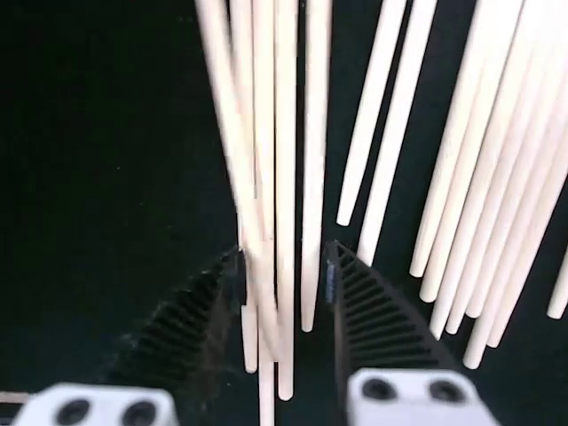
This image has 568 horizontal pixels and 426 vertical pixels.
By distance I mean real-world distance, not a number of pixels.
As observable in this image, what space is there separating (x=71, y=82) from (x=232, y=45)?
47 millimetres

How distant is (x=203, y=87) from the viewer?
4.52 inches

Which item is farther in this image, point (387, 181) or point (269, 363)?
point (269, 363)

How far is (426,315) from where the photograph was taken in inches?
5.85

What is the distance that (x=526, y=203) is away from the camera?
0.431 ft

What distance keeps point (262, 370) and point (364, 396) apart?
3.50 inches

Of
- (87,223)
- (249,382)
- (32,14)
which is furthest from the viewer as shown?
(249,382)

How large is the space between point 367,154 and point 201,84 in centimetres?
5.4

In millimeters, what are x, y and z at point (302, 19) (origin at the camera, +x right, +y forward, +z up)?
(6, 109, 51)

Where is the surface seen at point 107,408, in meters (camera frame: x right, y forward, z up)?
(-0.030, 0.070, -0.035)

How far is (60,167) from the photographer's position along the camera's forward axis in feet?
0.40

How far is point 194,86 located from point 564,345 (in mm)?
165

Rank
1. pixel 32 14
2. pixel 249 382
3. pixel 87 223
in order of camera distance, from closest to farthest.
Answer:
pixel 32 14 → pixel 87 223 → pixel 249 382

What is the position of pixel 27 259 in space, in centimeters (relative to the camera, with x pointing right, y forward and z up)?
(-8.4, 13.5, -1.7)

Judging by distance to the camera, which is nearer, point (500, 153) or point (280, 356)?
point (500, 153)

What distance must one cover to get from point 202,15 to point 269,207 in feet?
0.19

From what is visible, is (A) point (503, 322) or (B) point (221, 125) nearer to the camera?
(B) point (221, 125)

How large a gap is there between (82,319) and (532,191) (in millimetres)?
159

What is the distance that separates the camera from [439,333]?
149 millimetres

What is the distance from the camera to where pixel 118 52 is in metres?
0.11

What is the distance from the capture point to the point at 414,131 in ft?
0.40

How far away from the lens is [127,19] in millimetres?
108

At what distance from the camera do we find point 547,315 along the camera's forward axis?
0.15m
